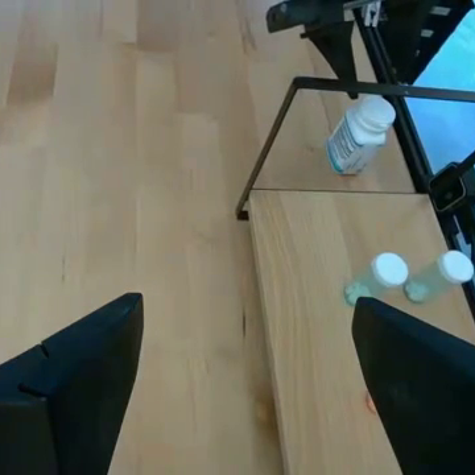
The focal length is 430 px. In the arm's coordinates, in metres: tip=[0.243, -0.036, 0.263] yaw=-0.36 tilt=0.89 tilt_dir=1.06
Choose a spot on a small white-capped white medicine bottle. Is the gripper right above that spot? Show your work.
Small white-capped white medicine bottle: at (387, 275)
Going straight down, the gripper lands at: (165, 434)
Gap right in the picture ≈ 0.153 m
Gap up in the picture ≈ 0.101 m
Picture right, in the arm's axes = (cos(yaw), sin(yaw)) = (cos(-0.36), sin(-0.36)) = (0.936, -0.352)
Picture up, in the arm's axes = (-sin(yaw), cos(yaw)) = (0.352, 0.936)
Move = gap right × picture right + gap up × picture up = 0.153 × (0.936, -0.352) + 0.101 × (0.352, 0.936) = (0.179, 0.041) m
Target = tip + move = (0.243, -0.036) + (0.179, 0.041) = (0.422, 0.005) m
Length of the move = √(0.179² + 0.041²) = 0.184 m
Lined up (within 0.02 m)? 0.184 ≥ 0.02, so no
